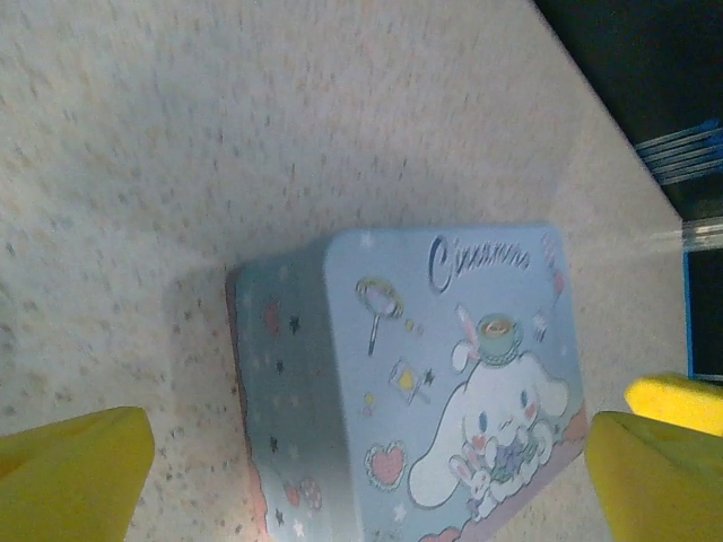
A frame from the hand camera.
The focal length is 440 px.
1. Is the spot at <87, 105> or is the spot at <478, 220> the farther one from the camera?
the spot at <478, 220>
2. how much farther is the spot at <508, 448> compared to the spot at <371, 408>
50 millimetres
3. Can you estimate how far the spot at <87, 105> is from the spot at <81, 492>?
148 millimetres
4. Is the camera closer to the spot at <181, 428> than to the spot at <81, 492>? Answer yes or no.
no
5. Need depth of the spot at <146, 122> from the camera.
179 millimetres
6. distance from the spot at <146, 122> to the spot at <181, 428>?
125 millimetres
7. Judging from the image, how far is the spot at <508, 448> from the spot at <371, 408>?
87 millimetres
